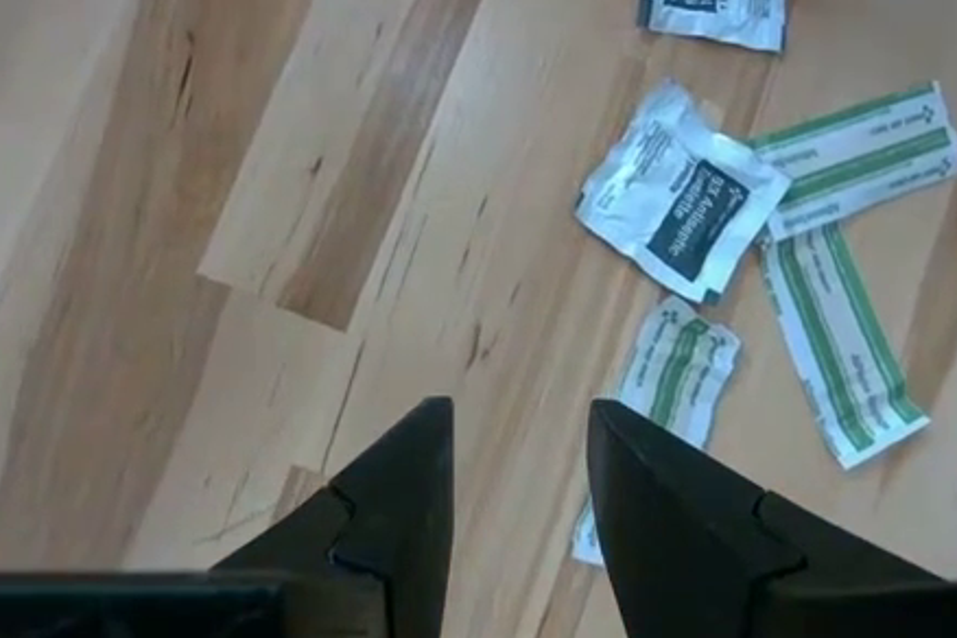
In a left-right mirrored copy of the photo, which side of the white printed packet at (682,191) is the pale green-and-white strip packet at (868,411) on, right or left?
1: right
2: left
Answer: 2
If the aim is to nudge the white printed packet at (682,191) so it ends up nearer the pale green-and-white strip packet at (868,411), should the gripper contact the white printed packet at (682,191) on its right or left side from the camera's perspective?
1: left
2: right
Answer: 1
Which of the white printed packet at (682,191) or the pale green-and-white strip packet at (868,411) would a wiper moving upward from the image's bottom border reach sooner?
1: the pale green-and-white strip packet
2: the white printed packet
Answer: 1
